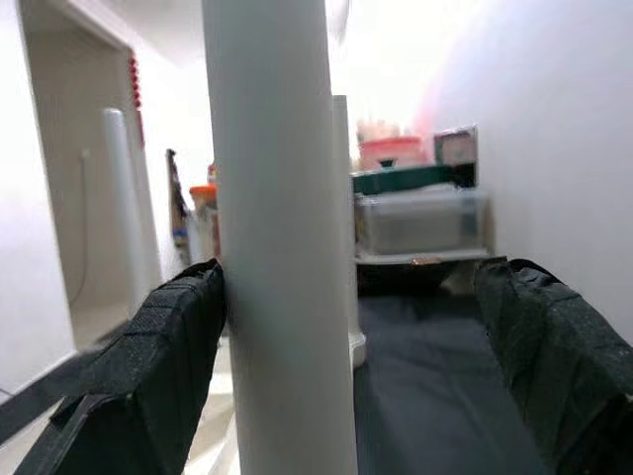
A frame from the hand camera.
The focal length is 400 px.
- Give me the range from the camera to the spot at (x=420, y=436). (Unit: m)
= 0.450
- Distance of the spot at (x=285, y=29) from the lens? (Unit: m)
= 0.087
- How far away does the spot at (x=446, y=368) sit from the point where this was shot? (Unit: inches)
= 23.3
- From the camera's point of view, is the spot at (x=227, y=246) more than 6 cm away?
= yes
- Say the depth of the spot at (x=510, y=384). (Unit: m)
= 0.081
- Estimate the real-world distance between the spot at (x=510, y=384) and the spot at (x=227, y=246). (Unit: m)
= 0.069
